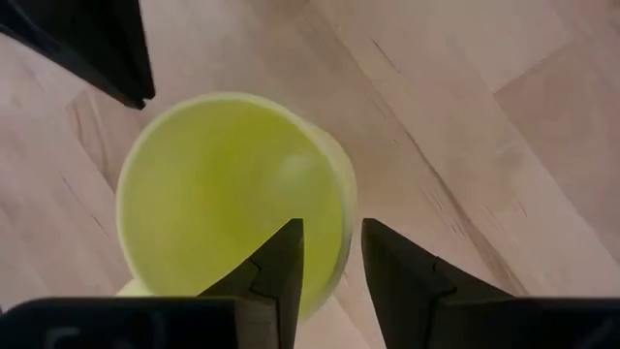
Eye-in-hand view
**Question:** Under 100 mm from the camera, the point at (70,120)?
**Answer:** no

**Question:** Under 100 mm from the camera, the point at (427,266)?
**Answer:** yes

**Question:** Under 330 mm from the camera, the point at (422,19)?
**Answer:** yes

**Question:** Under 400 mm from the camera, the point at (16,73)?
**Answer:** yes

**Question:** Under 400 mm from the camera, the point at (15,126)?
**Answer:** yes

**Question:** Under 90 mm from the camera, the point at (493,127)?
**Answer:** no

